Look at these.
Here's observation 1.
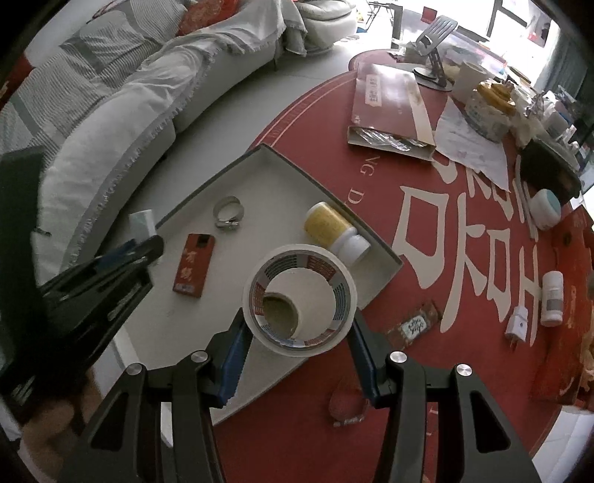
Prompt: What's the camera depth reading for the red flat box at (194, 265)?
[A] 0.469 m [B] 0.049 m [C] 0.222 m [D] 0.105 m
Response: C

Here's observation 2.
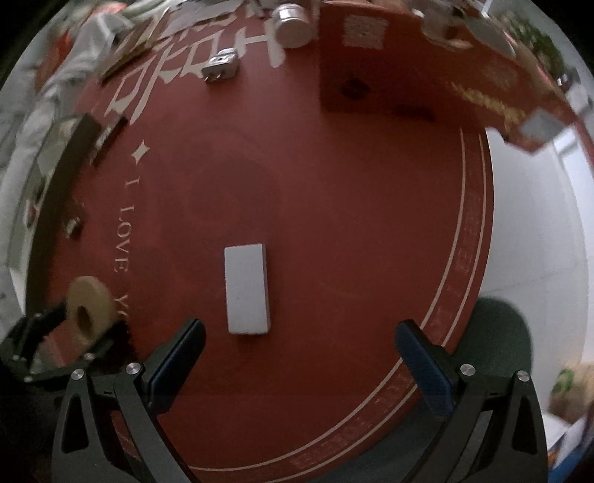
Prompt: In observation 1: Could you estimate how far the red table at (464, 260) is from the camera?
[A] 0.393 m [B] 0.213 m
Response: B

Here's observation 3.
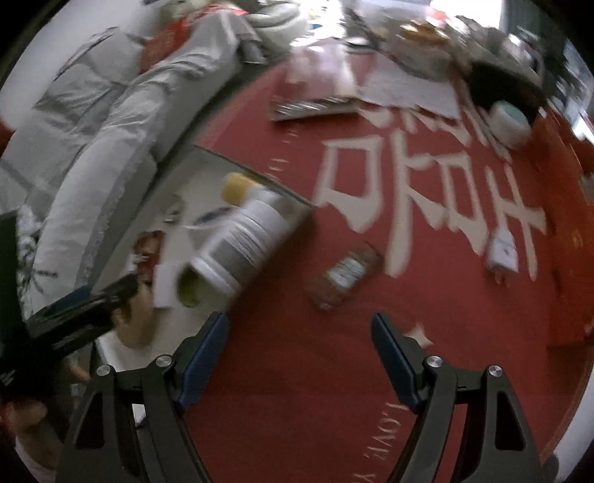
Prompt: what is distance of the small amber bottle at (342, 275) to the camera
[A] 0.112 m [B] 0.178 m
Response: B

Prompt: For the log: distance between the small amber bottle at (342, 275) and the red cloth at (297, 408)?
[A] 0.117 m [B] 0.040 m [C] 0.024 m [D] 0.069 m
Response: A

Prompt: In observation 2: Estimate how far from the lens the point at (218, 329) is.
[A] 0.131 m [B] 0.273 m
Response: A

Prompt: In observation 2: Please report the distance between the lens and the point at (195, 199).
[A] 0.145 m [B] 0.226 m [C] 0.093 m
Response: A

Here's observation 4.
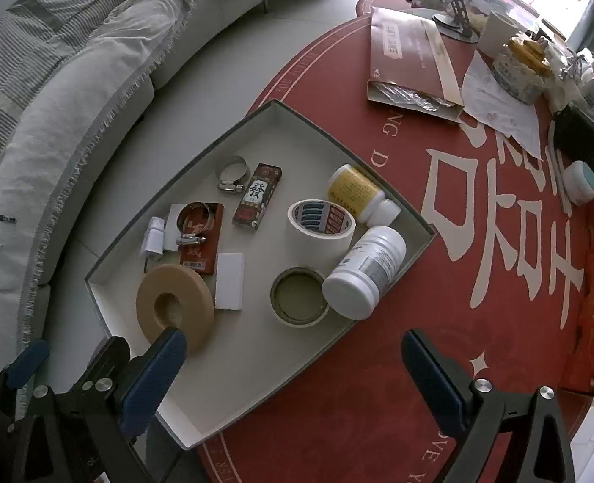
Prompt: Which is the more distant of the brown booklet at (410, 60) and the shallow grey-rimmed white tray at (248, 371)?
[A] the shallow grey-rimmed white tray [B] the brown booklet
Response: B

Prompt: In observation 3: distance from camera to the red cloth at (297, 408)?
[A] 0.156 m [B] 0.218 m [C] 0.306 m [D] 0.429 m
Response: A

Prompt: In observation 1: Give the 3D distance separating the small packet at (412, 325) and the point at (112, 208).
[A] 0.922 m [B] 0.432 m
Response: A

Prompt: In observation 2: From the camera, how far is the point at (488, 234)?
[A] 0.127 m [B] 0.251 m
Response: A

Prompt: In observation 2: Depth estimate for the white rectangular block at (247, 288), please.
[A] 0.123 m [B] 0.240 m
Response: A

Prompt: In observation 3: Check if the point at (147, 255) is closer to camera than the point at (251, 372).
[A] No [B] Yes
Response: A

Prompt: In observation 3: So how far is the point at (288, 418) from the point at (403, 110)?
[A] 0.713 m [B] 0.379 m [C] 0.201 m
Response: B

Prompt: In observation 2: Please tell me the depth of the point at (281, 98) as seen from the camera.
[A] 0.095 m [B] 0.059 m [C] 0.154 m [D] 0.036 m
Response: C

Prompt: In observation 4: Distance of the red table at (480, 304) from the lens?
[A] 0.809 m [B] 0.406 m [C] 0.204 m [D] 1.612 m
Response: C

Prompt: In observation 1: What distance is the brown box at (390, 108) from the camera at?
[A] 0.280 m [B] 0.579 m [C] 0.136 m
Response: A

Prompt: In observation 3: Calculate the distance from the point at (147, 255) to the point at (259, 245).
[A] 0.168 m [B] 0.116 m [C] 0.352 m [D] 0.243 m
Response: A

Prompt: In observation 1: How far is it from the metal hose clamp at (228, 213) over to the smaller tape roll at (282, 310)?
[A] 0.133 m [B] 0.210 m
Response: A

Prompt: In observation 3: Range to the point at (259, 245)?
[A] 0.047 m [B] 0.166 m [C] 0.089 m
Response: B

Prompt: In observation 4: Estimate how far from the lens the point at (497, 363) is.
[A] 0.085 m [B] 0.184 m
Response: B

